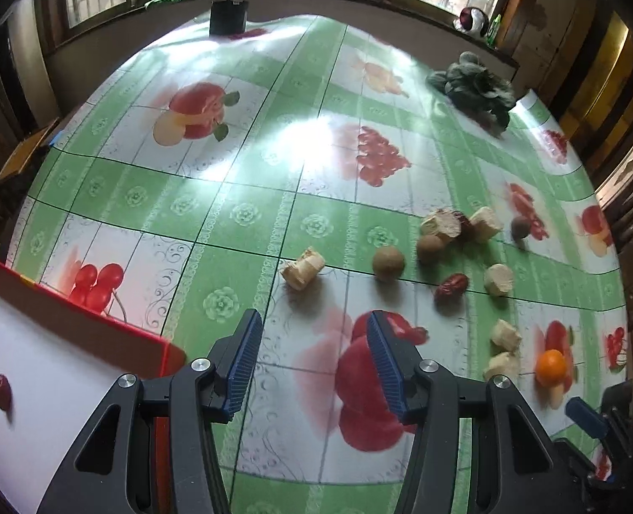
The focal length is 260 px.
Q1. Estimate the camera's range to pixel [287, 269]. (in mm) Use a full sentence.
A1. In camera coordinates, pixel [287, 269] has a depth of 145 mm.

Q2. Estimate the camera's range to pixel [298, 183]. (in mm) Use a full sentence.
A2. In camera coordinates, pixel [298, 183] has a depth of 202 mm.

Q3. Estimate the camera's range to pixel [448, 148]. (in mm) Use a full sentence.
A3. In camera coordinates, pixel [448, 148] has a depth of 268 mm.

Q4. Estimate the camera's range to pixel [103, 272]. (in mm) Use a full sentence.
A4. In camera coordinates, pixel [103, 272] has a depth of 143 mm.

